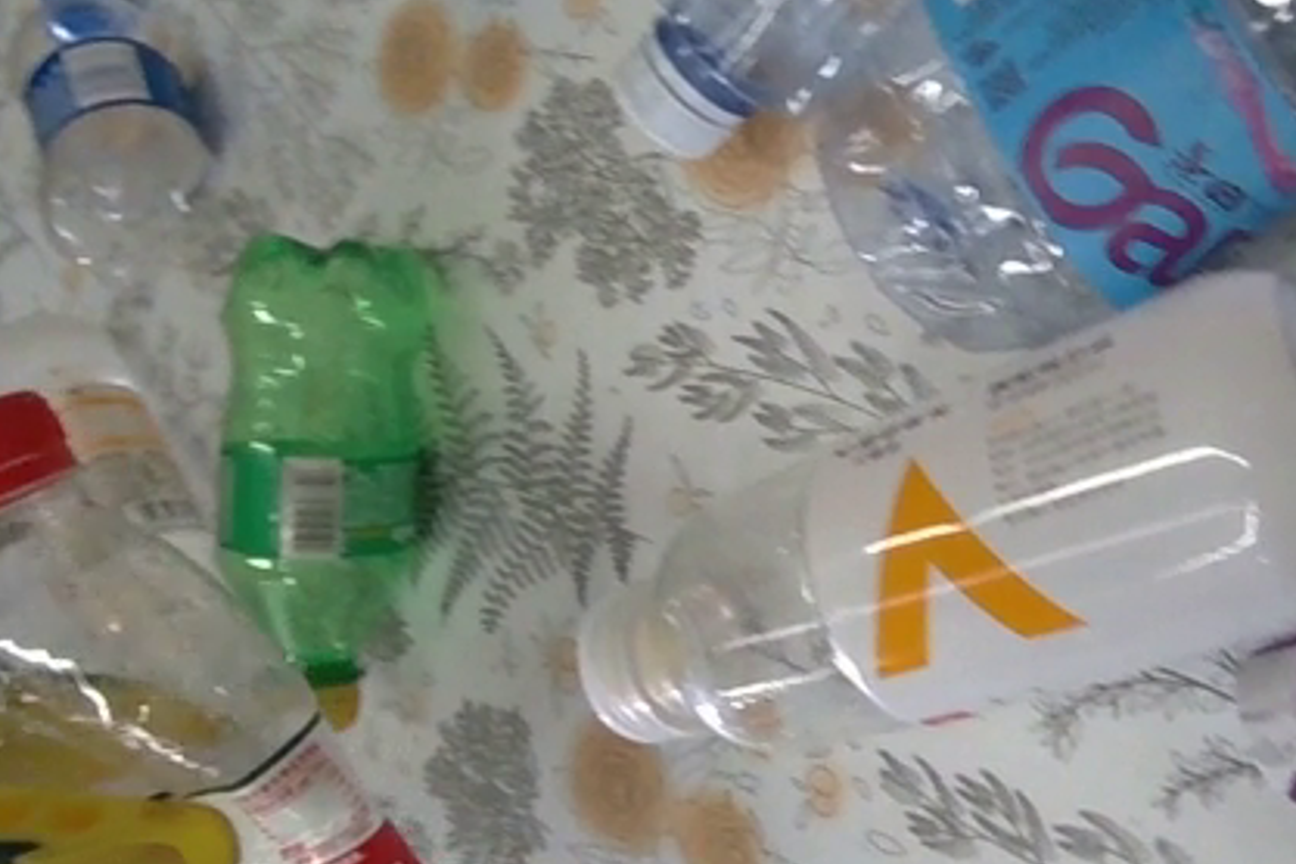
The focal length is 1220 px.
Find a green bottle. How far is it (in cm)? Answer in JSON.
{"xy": [327, 324], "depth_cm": 38.9}
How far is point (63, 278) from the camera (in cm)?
56.2
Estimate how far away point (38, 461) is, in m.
0.239
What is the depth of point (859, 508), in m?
0.240
